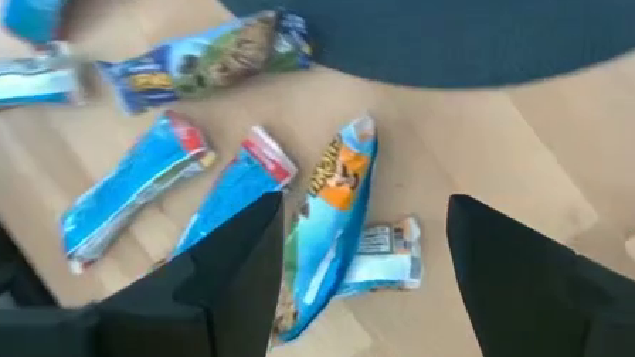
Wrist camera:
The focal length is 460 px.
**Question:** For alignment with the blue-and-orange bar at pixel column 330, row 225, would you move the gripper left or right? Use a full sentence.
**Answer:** Horizontally, the blue-and-orange bar at pixel column 330, row 225 is offset from the gripper to the left.

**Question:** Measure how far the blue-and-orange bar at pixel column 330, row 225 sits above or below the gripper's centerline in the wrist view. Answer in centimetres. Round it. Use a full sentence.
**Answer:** Looking through the wrist camera, the vertical separation between the gripper's forward line and the blue-and-orange bar at pixel column 330, row 225 is 7 centimeters down.

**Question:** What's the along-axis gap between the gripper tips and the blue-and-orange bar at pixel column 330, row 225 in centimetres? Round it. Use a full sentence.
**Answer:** The forward distance from the fingertips along the tool axis to the blue-and-orange bar at pixel column 330, row 225 is 10 centimeters.

